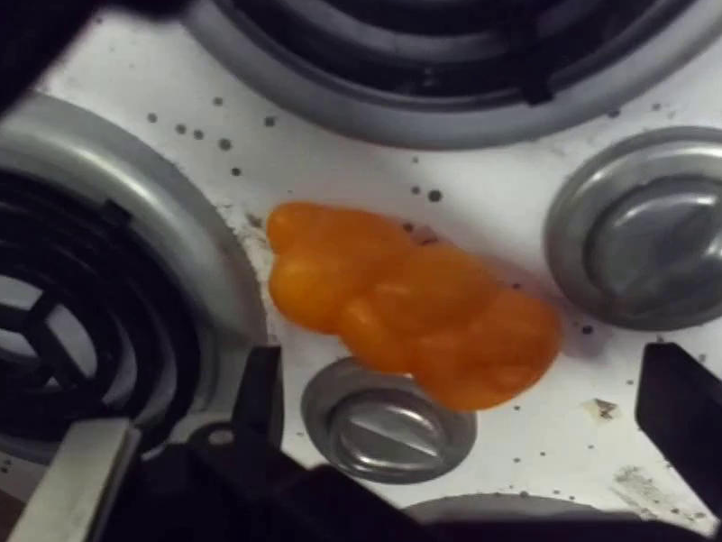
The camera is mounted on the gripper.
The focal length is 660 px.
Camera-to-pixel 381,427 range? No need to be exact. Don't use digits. Twenty centimetres
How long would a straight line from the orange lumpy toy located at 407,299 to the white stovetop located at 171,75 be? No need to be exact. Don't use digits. Eight centimetres
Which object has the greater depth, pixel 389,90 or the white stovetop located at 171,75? The white stovetop located at 171,75
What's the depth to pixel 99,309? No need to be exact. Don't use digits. Eighteen centimetres
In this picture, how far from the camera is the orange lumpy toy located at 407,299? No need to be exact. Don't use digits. Fifteen centimetres
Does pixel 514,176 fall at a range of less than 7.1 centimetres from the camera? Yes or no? No
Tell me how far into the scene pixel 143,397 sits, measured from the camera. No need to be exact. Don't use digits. Nineteen centimetres
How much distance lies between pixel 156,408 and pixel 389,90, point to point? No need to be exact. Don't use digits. Twelve centimetres
